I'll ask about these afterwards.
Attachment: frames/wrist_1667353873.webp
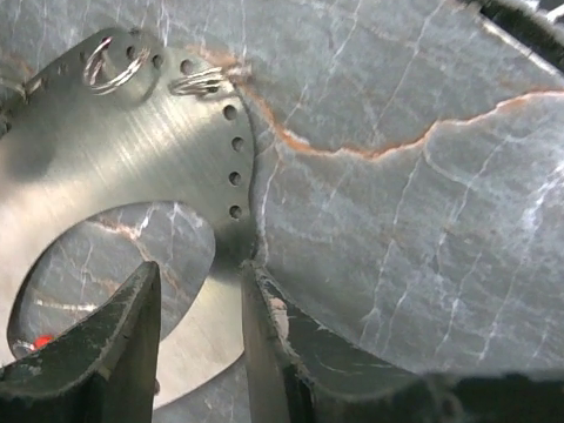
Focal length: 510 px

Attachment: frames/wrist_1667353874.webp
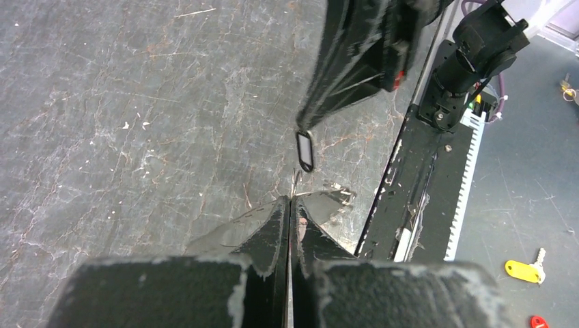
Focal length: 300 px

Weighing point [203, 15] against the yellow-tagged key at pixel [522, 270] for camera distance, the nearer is the yellow-tagged key at pixel [522, 270].
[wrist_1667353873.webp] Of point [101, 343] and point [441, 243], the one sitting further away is point [441, 243].
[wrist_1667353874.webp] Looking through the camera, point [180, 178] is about 38.3cm away.
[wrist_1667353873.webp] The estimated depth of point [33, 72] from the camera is 16.4cm.
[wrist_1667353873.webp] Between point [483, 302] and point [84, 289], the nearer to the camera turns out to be point [483, 302].
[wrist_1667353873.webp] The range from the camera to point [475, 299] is 13.1cm.
